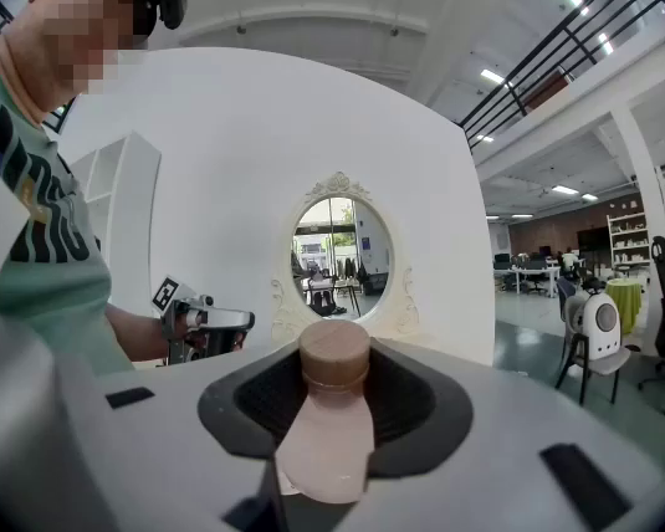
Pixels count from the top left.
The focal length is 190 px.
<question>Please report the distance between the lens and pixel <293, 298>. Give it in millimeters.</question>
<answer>around 784mm</answer>
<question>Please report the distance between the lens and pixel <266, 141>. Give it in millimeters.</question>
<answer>around 754mm</answer>
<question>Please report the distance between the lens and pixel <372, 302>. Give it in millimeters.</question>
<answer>around 870mm</answer>
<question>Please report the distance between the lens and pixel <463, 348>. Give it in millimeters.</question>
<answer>around 884mm</answer>
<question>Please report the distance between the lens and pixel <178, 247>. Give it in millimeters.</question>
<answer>around 702mm</answer>
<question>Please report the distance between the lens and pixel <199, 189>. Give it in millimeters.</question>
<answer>around 714mm</answer>
